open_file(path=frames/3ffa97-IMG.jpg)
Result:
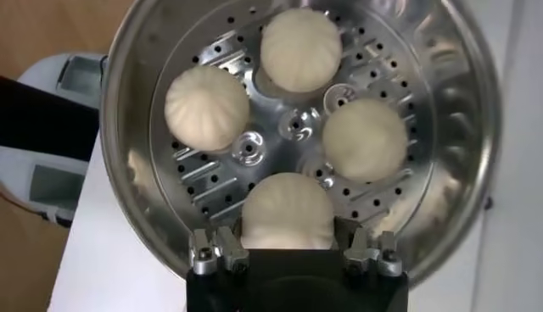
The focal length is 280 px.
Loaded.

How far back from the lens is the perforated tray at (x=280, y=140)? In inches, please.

Around 10.8 inches

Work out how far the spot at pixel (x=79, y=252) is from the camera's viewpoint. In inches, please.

Around 15.8 inches

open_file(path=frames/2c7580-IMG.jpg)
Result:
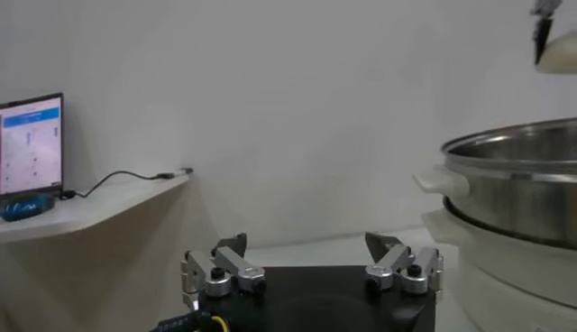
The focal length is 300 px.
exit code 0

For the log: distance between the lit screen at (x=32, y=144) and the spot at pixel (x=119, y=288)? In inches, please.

Around 16.7 inches

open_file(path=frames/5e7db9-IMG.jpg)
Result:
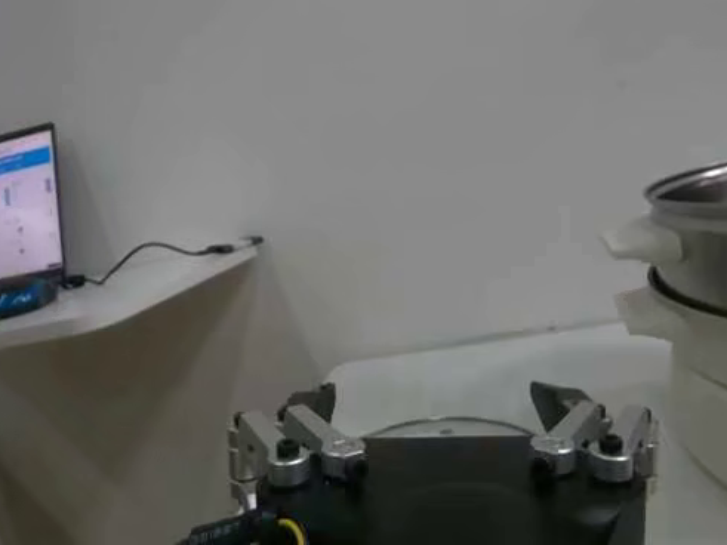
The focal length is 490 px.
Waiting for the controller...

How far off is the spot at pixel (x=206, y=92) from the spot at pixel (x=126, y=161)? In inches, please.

Around 7.0 inches

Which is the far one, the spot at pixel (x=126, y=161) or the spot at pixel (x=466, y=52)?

The spot at pixel (x=126, y=161)

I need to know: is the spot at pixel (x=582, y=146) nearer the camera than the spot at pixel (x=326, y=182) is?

Yes

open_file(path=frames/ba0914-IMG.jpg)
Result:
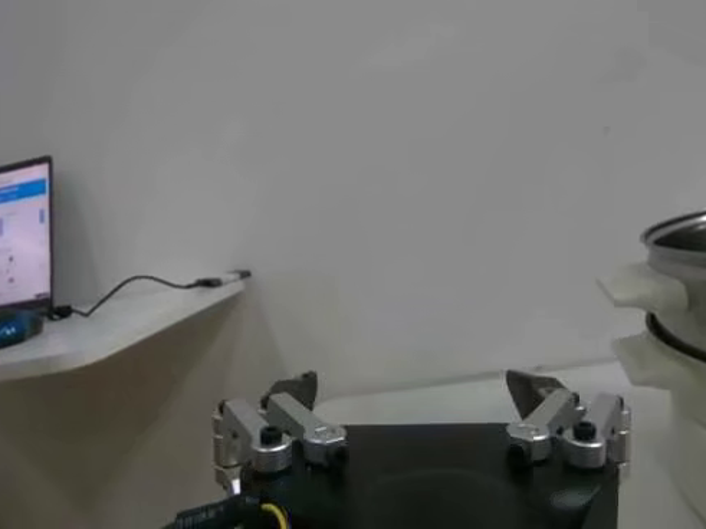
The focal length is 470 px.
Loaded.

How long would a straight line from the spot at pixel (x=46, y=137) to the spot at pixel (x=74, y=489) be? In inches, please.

Around 24.7 inches

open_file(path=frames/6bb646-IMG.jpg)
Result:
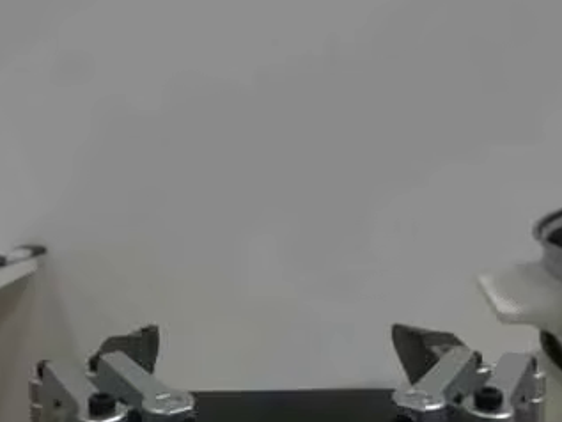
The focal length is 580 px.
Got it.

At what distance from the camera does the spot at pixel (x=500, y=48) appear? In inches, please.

Around 25.1 inches

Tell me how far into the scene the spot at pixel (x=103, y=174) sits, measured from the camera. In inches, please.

Around 26.9 inches

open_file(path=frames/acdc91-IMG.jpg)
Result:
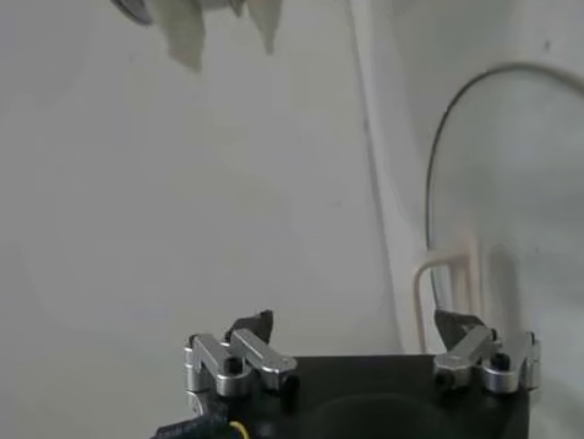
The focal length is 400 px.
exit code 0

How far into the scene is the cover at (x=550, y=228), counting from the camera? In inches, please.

Around 7.8 inches

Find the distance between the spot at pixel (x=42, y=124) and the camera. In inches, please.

Around 23.5 inches

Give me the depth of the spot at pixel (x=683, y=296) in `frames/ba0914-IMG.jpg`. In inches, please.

Around 11.7 inches

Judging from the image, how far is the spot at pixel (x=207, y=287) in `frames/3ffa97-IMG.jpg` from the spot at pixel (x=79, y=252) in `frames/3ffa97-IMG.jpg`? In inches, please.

Around 14.9 inches

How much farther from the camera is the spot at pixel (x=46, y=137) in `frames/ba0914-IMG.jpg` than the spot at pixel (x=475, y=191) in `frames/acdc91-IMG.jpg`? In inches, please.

20.5 inches

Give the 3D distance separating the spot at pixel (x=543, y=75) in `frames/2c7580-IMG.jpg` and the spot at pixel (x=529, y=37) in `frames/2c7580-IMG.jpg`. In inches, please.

Around 3.2 inches

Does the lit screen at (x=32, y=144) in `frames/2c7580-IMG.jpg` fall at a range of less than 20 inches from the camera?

No

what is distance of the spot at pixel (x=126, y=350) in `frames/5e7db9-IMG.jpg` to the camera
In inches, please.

Around 34.8 inches

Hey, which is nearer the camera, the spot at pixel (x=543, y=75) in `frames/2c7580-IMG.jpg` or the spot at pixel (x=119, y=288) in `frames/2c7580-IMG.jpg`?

The spot at pixel (x=543, y=75) in `frames/2c7580-IMG.jpg`

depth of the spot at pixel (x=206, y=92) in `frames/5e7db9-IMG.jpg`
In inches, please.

Around 29.2 inches

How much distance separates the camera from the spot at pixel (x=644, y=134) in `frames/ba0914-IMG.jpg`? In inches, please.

Around 23.5 inches

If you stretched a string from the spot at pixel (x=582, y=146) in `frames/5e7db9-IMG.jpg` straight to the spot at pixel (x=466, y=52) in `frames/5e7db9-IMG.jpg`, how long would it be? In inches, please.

Around 7.9 inches

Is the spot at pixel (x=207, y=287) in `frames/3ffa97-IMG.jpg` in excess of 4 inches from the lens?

Yes

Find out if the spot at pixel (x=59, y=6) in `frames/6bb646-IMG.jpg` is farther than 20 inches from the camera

Yes

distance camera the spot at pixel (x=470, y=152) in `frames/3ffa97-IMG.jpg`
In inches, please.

Around 8.2 inches

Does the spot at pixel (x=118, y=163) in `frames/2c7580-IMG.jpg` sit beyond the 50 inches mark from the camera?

No

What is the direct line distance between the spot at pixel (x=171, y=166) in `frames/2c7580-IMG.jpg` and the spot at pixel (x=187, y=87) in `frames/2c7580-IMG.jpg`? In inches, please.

Around 7.7 inches

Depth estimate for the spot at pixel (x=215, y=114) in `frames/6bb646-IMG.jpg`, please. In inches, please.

Around 26.3 inches

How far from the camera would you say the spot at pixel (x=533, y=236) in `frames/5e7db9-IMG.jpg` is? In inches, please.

Around 26.6 inches

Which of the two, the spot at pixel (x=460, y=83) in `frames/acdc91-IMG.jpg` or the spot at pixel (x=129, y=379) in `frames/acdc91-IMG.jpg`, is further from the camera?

The spot at pixel (x=129, y=379) in `frames/acdc91-IMG.jpg`

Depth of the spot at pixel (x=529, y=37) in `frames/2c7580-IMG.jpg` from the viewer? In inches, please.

Around 23.2 inches

